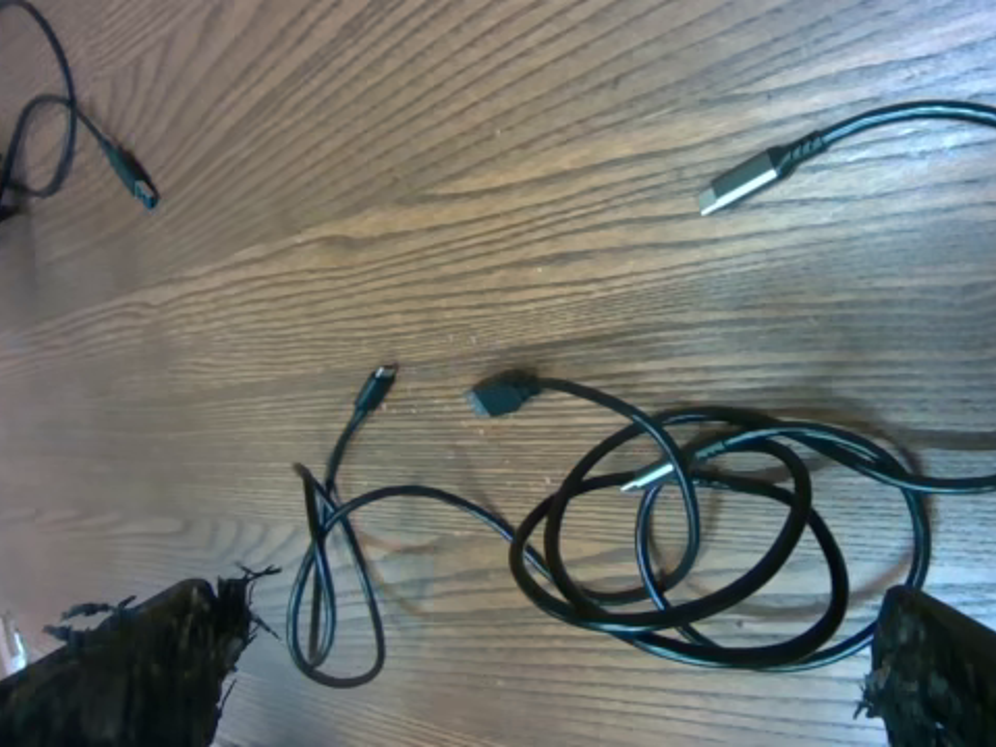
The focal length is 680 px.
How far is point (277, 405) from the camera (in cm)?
38.8
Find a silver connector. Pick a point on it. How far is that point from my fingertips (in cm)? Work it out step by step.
Where the fingertips would meet: pixel (559, 617), depth ≈ 9.5 cm
Silver connector: pixel (758, 173), depth ≈ 21.4 cm
Forward = object depth - fingertip depth = 21.4 - 9.5 = 11.9 cm
Right of the fingertips ≈ 6.3 cm
Down from the fingertips ≈ -9.8 cm
Total distance = √(forward² + right² + down²) = √(11.9² + 6.3² + (-9.8)²) = 16.7 cm
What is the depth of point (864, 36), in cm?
19.5
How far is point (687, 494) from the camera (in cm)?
23.9
